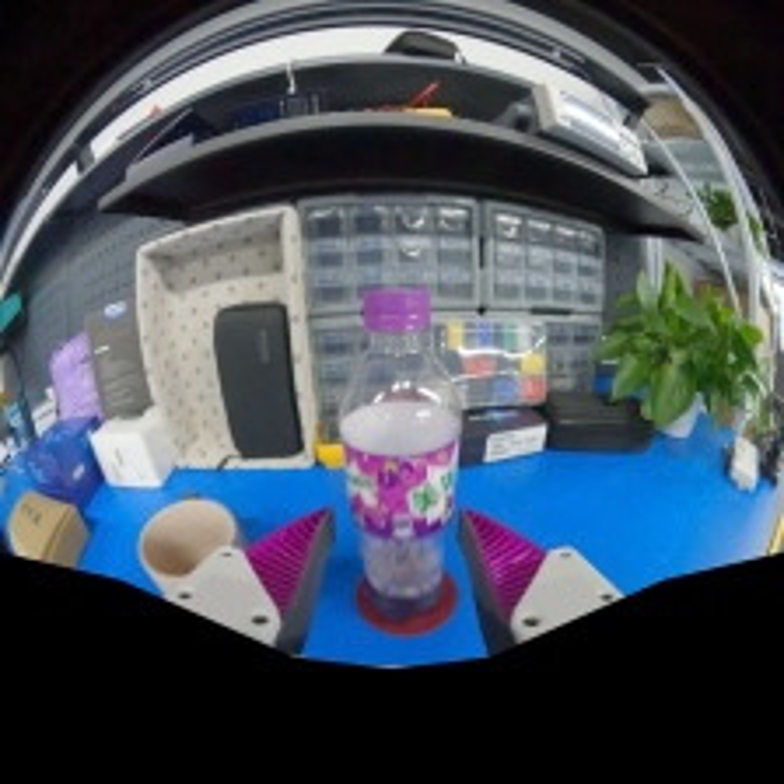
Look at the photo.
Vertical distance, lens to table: 9.7 inches
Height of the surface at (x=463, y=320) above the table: 7.3 inches
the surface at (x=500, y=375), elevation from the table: 4.1 inches
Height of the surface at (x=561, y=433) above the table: 1.5 inches
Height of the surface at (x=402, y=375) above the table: 8.2 inches
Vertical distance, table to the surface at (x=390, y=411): 7.7 inches
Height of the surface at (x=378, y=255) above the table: 11.1 inches
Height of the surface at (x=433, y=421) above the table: 7.5 inches
